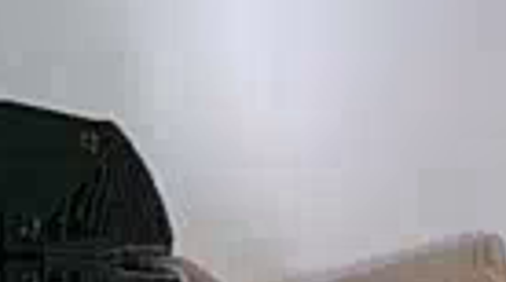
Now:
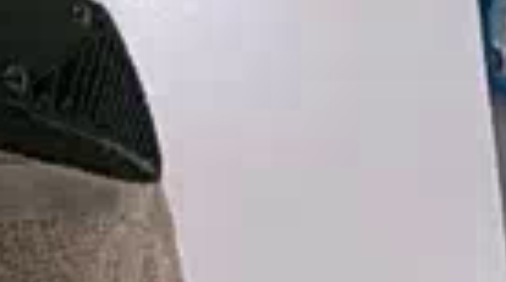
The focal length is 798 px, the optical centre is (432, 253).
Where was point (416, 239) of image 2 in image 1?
out of view
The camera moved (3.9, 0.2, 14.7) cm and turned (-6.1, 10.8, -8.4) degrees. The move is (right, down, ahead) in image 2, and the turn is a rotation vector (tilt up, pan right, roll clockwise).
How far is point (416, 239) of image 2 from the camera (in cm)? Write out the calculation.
Match in image 1: out of view, so can't triangulate
Estimated depth ~ 34.7 cm
